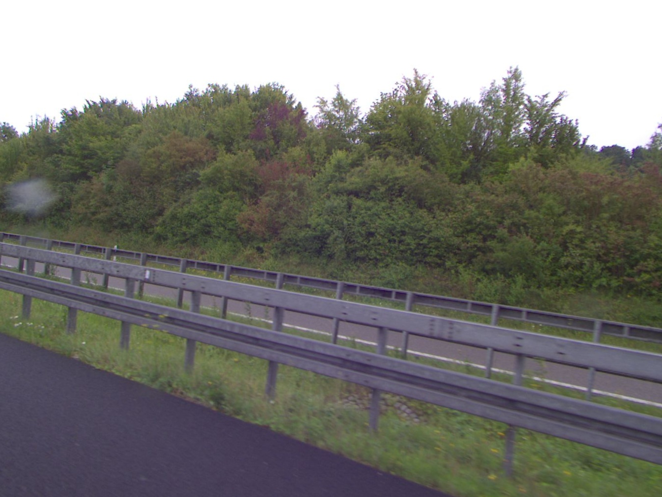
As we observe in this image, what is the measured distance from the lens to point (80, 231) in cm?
3490

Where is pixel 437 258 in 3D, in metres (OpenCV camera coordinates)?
(4.88, 0.46, 22.33)

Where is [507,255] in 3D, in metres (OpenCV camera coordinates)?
(7.03, 0.26, 19.52)

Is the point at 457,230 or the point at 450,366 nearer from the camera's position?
the point at 450,366

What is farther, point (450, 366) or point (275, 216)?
point (275, 216)

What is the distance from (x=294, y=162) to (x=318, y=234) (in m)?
5.26

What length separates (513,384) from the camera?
23.4 feet

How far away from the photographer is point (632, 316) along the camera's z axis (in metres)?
17.4

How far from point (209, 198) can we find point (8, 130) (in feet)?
173

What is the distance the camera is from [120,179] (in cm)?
3300

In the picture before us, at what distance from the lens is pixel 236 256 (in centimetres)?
2743

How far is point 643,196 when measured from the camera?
20.0m

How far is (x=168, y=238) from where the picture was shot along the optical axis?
31178 mm

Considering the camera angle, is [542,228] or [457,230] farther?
[457,230]

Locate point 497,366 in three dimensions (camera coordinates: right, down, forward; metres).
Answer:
(2.74, 1.87, 7.99)

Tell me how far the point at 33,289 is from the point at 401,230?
17614 millimetres

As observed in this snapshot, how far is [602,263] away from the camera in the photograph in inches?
752

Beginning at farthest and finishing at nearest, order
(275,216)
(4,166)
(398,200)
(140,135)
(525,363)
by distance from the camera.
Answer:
(4,166)
(140,135)
(275,216)
(398,200)
(525,363)

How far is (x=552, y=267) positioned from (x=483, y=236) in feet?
9.86

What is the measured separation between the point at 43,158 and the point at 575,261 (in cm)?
4494

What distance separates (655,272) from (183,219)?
78.9 feet

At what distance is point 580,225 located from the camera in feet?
66.4

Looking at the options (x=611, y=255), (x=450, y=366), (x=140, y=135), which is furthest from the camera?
(x=140, y=135)
